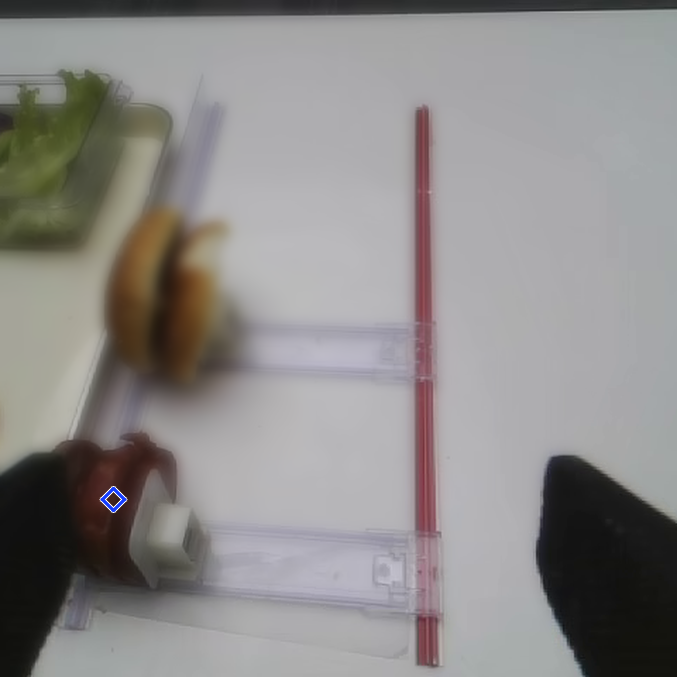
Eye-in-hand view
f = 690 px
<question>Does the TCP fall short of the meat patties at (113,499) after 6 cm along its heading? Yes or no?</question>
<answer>yes</answer>
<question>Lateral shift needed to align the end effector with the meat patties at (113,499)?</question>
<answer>8.2 cm to the left</answer>
